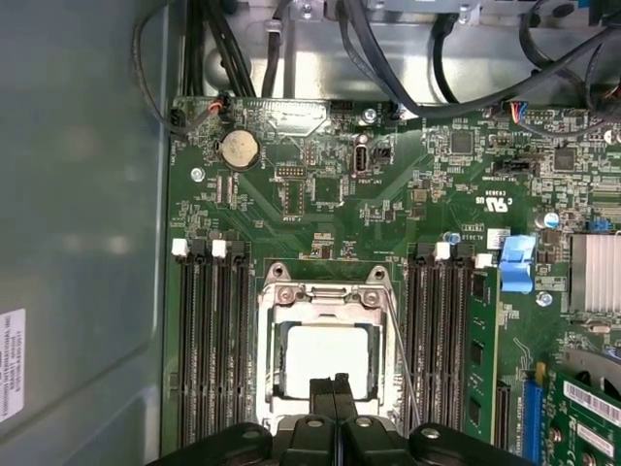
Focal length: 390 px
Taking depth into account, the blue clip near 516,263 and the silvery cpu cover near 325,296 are eleven centimetres apart.
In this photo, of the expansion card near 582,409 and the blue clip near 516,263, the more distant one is the blue clip.
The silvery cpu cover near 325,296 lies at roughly twenty-one centimetres from the camera.
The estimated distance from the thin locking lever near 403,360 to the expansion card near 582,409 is eight centimetres.
